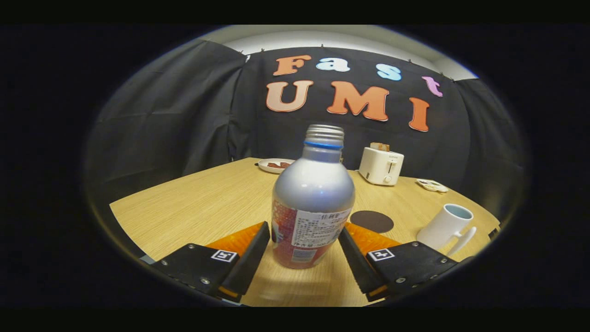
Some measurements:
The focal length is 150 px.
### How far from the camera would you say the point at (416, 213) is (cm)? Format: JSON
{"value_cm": 31}

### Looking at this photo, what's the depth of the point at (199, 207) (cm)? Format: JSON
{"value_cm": 28}

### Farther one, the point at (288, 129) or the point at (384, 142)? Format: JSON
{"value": "point at (288, 129)"}

